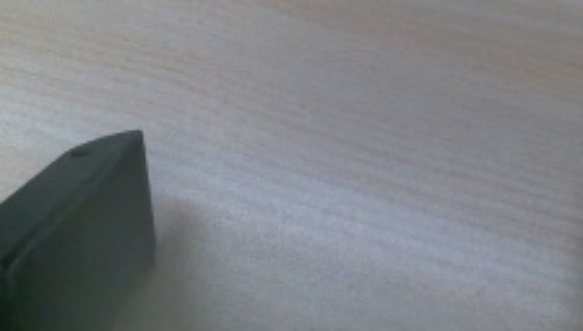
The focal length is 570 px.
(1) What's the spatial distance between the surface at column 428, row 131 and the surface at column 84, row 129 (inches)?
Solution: 2.7
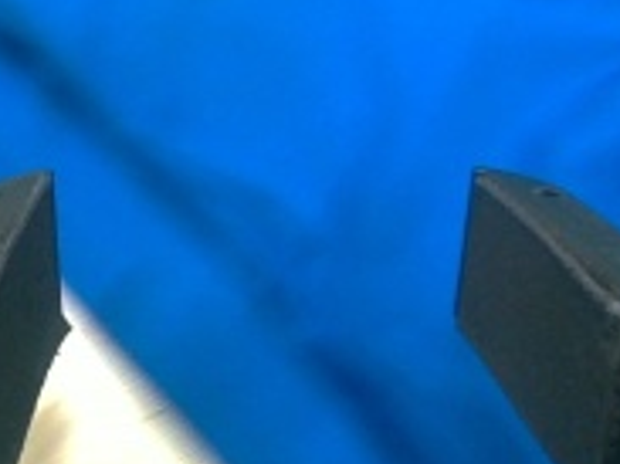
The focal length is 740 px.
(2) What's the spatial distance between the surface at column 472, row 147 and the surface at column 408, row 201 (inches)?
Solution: 1.0
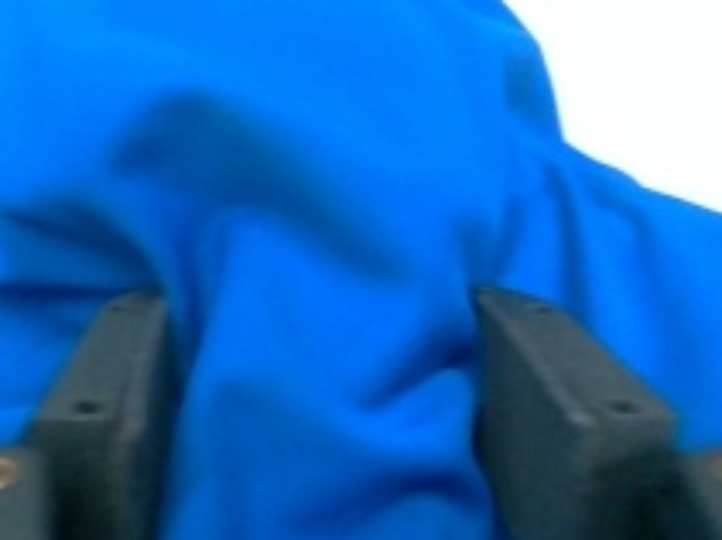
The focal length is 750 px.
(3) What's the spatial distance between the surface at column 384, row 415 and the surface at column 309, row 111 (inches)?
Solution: 1.6
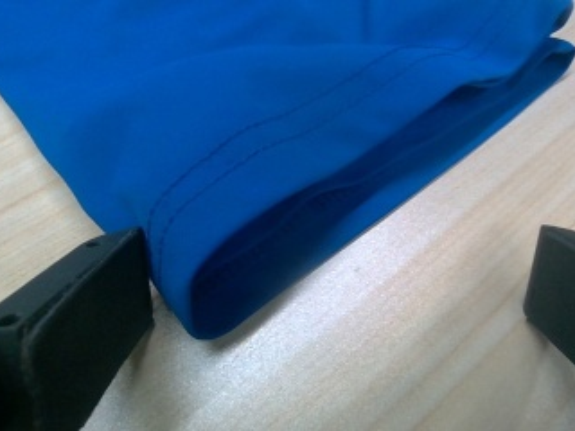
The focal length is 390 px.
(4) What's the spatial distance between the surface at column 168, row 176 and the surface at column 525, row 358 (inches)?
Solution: 3.7
